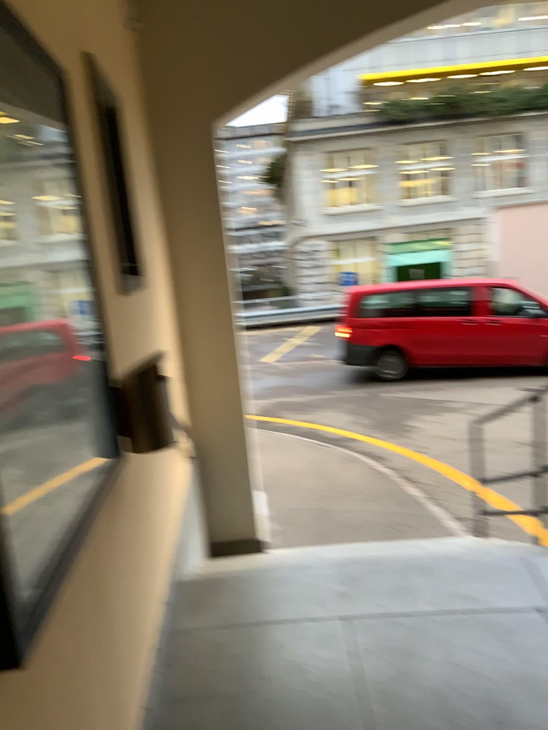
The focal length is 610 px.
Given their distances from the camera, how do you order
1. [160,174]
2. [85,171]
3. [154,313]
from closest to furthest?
[85,171] → [154,313] → [160,174]

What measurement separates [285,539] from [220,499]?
61 cm

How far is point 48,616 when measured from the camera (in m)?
1.16

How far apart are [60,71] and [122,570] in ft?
5.37

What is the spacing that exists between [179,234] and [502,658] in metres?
3.34

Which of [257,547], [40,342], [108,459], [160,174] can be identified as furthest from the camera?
[257,547]

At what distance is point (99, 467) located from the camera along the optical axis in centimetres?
165

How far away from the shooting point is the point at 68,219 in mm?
1638

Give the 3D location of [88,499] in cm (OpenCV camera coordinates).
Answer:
(-46, 35, 151)

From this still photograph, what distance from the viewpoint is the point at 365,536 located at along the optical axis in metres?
4.63

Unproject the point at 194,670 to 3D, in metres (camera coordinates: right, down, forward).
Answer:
(-0.28, 1.12, 2.18)

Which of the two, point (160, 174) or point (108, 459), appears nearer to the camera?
point (108, 459)

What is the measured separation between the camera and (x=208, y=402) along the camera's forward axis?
180 inches

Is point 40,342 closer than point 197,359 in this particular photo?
Yes

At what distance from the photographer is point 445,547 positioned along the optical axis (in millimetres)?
3025

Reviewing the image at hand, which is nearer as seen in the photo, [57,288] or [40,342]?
[40,342]

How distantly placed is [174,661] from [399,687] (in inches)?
32.0

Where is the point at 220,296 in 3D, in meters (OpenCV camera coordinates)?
(-0.39, -0.44, 4.45)

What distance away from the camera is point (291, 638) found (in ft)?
7.51

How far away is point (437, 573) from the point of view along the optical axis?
2.68 m

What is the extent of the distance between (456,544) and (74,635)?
218 centimetres

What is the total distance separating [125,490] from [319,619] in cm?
92

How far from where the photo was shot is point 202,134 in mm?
4242
